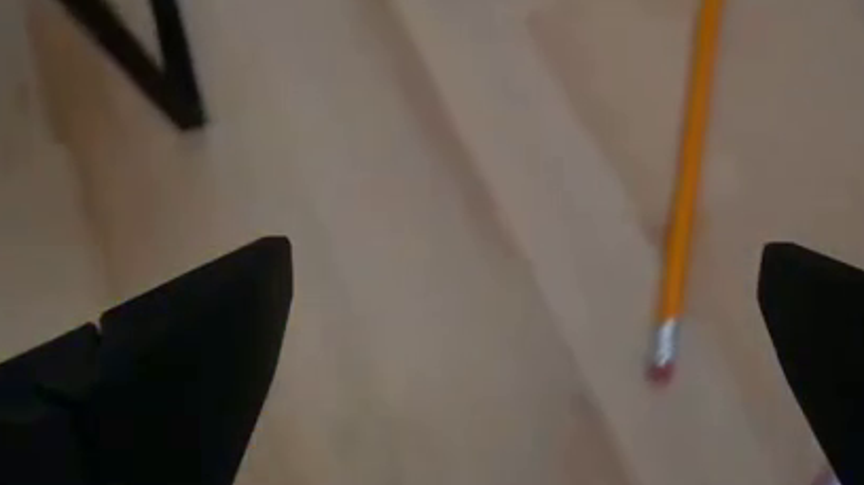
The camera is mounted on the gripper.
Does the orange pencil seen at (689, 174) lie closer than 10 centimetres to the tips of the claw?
No.

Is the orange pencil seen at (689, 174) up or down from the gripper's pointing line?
Down.

